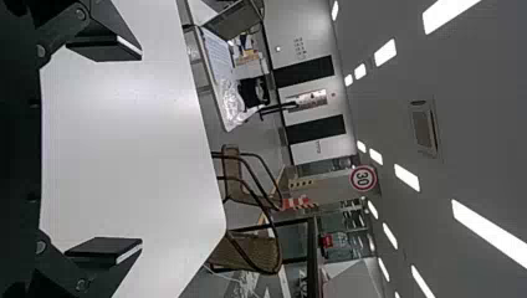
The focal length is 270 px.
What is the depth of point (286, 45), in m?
10.13
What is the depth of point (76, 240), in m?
0.30
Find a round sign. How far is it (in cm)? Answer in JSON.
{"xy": [363, 176], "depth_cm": 476.0}
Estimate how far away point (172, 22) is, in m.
0.61
